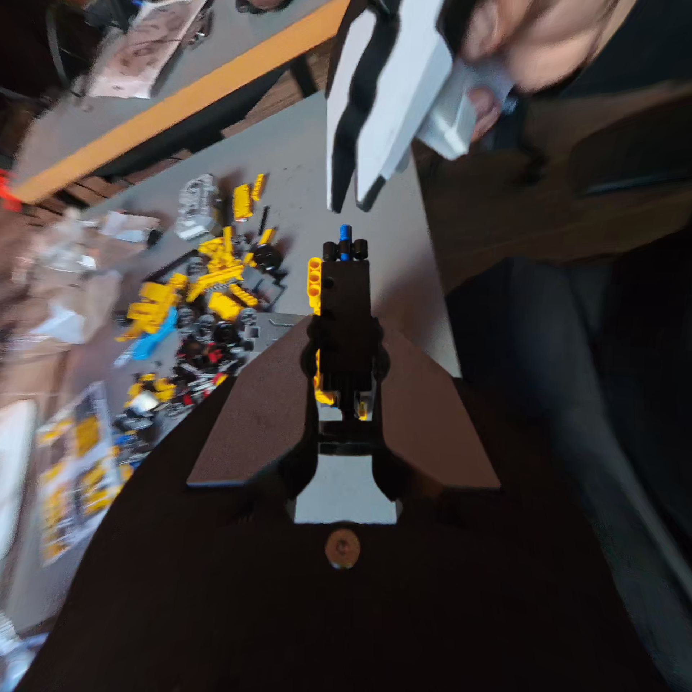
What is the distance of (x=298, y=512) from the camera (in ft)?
0.859

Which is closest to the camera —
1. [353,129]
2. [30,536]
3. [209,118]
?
[353,129]

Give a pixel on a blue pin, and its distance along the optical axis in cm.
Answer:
(344, 234), 15.0 cm

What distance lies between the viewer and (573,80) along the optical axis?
180mm

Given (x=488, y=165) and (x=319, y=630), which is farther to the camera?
(x=488, y=165)

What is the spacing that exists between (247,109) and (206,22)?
12.6 centimetres

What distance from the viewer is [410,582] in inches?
1.81

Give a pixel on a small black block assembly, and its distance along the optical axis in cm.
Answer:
[344, 299], 13.8 cm

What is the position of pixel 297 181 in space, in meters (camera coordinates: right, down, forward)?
(-0.066, -0.225, 0.397)

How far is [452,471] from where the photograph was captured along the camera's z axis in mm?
66

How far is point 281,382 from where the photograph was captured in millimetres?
91

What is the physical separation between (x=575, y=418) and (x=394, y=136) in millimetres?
311

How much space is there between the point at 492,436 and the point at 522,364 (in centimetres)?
29.4

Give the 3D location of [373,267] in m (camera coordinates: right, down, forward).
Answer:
(0.030, -0.084, 0.311)

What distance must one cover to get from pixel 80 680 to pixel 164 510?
0.92 inches

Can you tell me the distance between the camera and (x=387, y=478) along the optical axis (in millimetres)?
73

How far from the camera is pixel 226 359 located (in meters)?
0.340

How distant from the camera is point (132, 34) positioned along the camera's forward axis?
468 millimetres

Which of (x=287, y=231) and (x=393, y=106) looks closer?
(x=393, y=106)

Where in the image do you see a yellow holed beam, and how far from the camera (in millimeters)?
[314,277], 153 millimeters

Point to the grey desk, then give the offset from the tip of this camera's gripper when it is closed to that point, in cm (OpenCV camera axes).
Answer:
[396,262], offset (5.3, -7.2, 15.0)
